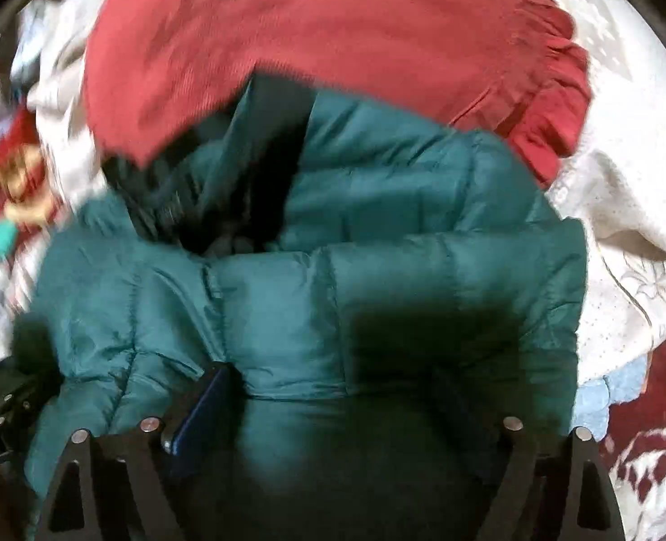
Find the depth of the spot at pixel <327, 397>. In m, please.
It's about 0.103 m away.
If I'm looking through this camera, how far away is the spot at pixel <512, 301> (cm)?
The spot at pixel <512, 301> sits about 10.8 cm away.
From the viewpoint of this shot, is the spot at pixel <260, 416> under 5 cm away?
Nope
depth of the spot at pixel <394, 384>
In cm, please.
It's roughly 10.5 cm from the lens.
